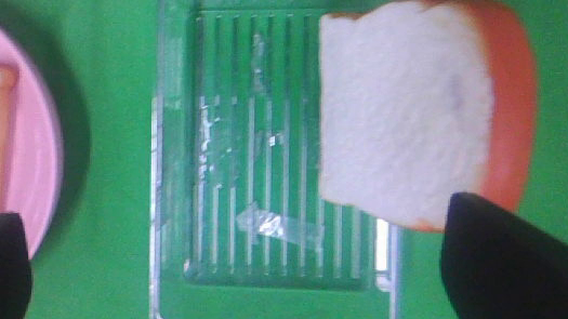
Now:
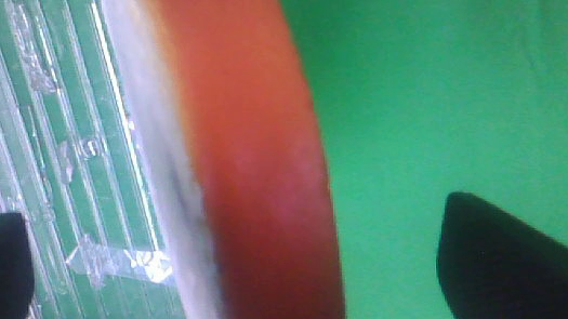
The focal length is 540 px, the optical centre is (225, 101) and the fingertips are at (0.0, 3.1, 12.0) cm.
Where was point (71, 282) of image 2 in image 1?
[234, 237]
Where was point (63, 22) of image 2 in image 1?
[283, 53]
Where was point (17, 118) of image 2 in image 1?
[234, 110]
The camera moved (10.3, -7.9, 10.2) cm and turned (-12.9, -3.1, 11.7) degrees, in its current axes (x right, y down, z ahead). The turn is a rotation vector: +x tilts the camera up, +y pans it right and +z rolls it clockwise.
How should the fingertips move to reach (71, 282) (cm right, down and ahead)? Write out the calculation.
In image 1: (234, 237)
Lens distortion: small
Corrected for the turn = (234, 237) rotated by (12.9, 3.1, -11.7) degrees = (277, 106)
Disparity in x = 277 - 71 = 206 px
Pixels from centre = 277 - 225 = 52 px
Depth = (focal length * move right - pixels from centre * move ahead) / disparity = (540 * 10.3 - 52 * 10.2) / 206 = (5562 - 530.4) / 206 = 5031.6 / 206 = 24.4 cm
Right of the camera = (x - centre x) * depth / focal length = (71 - 225) * 24.4 / 540 = -7.0 cm
Down from the camera = (y - centre y) * depth / focal length = (282 - 101) * 24.4 / 540 = 8.2 cm
From the fingertips = (right, down, depth) - fingertips = (-7.0, 8.2, 24.4) - (0.0, 3.1, 12.0) = (-7.0, 5.1, 12.4) cm
Between the fingers? no
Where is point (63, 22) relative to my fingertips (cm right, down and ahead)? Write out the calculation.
In image 1: (283, 53)
Lens distortion: small
Corrected for the turn = (283, 53) rotated by (12.9, 3.1, -11.7) degrees = (292, -89)
Disparity in x = 292 - 63 = 229 px
Pixels from centre = 292 - 225 = 67 px
Depth = (focal length * move right - pixels from centre * move ahead) / disparity = (540 * 10.3 - 67 * 10.2) / 229 = (5562 - 683.4) / 229 = 4878.6 / 229 = 21.3 cm
Right of the camera = (x - centre x) * depth / focal length = (63 - 225) * 21.3 / 540 = -6.4 cm
Down from the camera = (y - centre y) * depth / focal length = (22 - 101) * 21.3 / 540 = -3.1 cm
From the fingertips = (right, down, depth) - fingertips = (-6.4, -3.1, 21.3) - (0.0, 3.1, 12.0) = (-6.4, -6.2, 9.3) cm
Between the fingers? no
